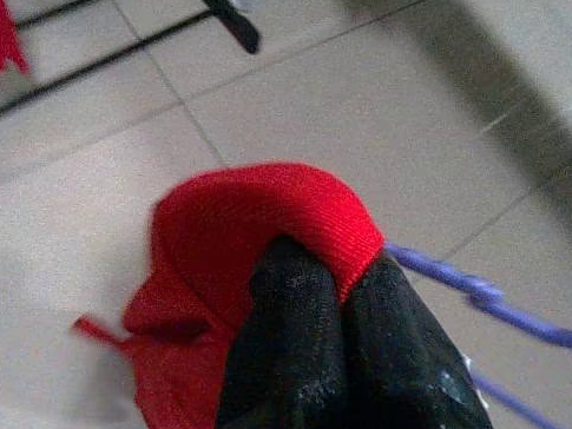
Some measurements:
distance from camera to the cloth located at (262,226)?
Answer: Approx. 8.9 cm
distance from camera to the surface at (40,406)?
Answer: Approx. 73.1 cm
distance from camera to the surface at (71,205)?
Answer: Approx. 83.4 cm
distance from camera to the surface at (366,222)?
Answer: Approx. 7.8 cm
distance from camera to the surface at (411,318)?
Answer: Approx. 6.6 cm
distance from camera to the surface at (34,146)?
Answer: Approx. 84.8 cm
